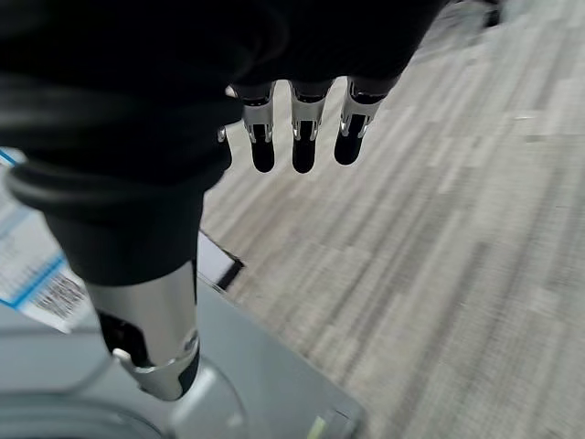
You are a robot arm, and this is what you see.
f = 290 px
quick q: point x=558, y=205 under 0.4 metres from the cam?
Answer: Nope
What is the Euclidean distance between point x=169, y=205 and point x=190, y=259?
Answer: Roughly 0.019 metres
From where the camera is, is point x=169, y=205 the more distant one compared to point x=567, y=305?
Answer: Nope
How far does the camera sit from point x=420, y=102?
Answer: Roughly 0.993 metres
Can you measure point x=54, y=294 to point x=420, y=102?
Answer: Roughly 1.136 metres
